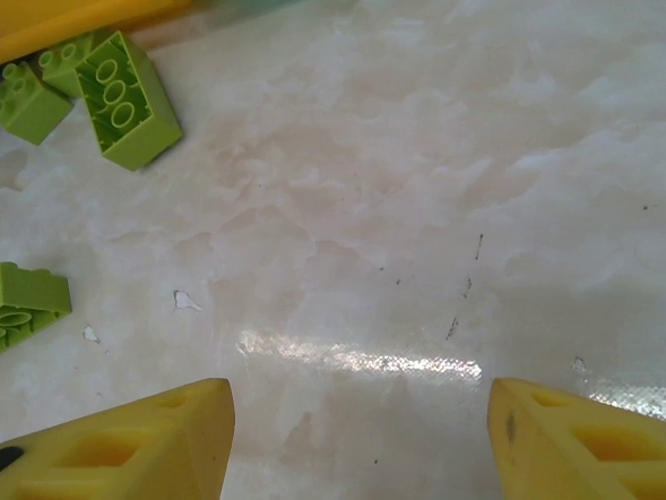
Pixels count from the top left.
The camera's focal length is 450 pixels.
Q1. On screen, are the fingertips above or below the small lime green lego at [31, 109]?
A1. The fingertips appear below the small lime green lego at [31, 109] in the photo.

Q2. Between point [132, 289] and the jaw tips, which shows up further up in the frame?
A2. In the frame, point [132, 289] appears further up.

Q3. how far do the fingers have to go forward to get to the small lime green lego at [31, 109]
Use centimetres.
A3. 17.5cm in the pointing direction.

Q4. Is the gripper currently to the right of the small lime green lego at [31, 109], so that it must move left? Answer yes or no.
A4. yes

